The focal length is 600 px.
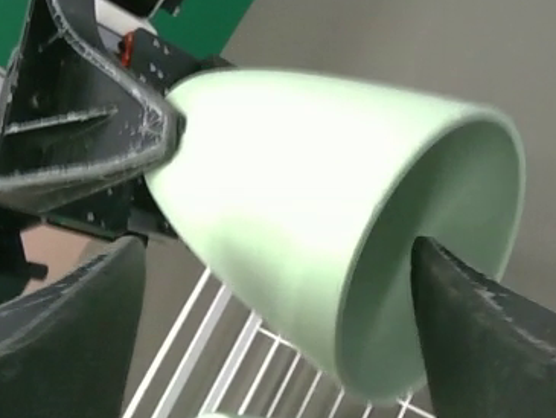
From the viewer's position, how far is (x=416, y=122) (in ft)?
0.428

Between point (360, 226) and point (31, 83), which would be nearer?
point (360, 226)

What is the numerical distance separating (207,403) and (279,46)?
0.454 metres

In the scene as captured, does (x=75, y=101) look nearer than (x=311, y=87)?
No

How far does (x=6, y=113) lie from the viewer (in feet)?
0.699

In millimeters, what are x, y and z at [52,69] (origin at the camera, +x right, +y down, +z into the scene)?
(-87, -54, 228)

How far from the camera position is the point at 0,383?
74 millimetres

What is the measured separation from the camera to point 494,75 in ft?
1.914

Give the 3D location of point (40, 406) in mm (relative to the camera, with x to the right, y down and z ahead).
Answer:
(-33, 28, 86)

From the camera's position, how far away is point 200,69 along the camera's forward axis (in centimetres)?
29.7

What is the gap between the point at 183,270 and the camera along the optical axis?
27.15 inches

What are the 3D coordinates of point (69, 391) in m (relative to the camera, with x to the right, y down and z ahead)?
(-0.033, 0.029, 0.097)

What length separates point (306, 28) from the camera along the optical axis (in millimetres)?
765

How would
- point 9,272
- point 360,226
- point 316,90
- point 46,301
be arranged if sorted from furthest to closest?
point 9,272, point 316,90, point 360,226, point 46,301

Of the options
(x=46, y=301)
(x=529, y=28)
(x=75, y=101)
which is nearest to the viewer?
(x=46, y=301)

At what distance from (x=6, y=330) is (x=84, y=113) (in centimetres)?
12.8

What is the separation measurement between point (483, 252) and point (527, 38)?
490 millimetres

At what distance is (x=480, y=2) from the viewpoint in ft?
2.077

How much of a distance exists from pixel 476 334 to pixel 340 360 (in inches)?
1.80

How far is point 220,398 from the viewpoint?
1.852 feet

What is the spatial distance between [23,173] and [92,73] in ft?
0.138

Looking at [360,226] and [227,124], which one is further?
[227,124]

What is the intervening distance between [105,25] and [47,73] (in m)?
0.065
